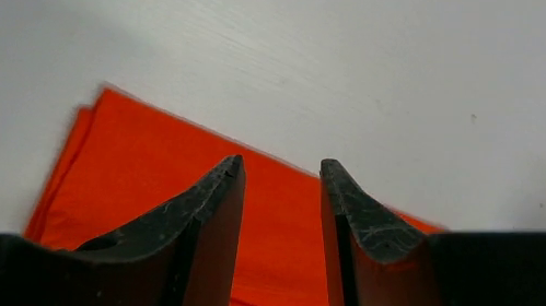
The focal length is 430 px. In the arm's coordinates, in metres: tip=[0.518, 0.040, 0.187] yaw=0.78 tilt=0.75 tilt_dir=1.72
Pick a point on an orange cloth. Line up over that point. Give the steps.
Orange cloth: at (130, 154)
Spot straight below the gripper: (172, 82)
Gap right in the image ~ -0.032 m
Gap up in the image ~ -0.045 m
Image right, in the arm's axes = (cos(yaw), sin(yaw)) = (cos(0.78), sin(0.78)) = (0.711, 0.703)
Image up, in the arm's axes = (-sin(yaw), cos(yaw)) = (-0.703, 0.711)
Move = gap right * image right + gap up * image up = -0.032 * (0.711, 0.703) + (-0.045) * (-0.703, 0.711) = (0.009, -0.054) m
New position = tip + move = (0.518, 0.040) + (0.009, -0.054) = (0.527, -0.014) m
Length of the move = sqrt(0.009**2 + (-0.054)**2) = 0.055 m
Lined up to begin with (within 0.02 m)? 0.055 >= 0.02, so no
